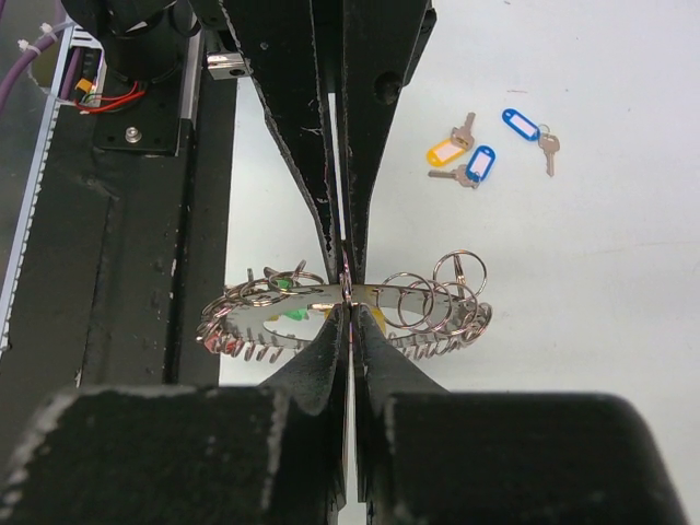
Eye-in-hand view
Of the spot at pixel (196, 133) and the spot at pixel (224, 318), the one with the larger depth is the spot at pixel (196, 133).
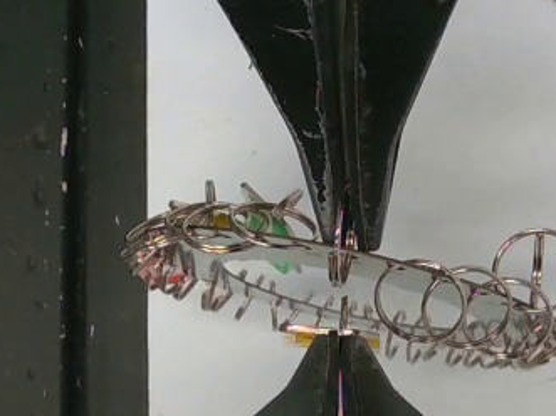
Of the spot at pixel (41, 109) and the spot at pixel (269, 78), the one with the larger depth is the spot at pixel (41, 109).
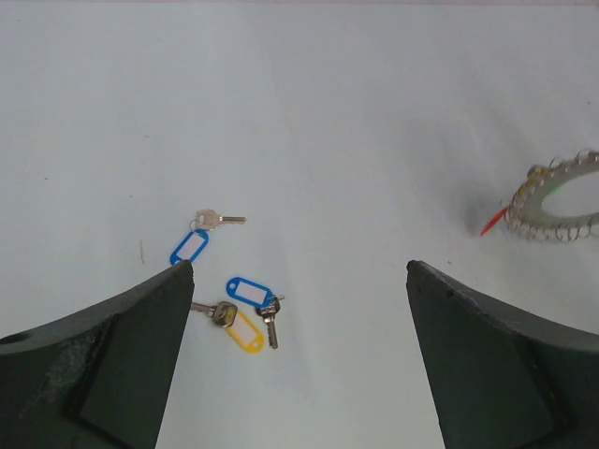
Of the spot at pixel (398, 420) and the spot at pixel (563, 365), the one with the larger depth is the spot at pixel (398, 420).
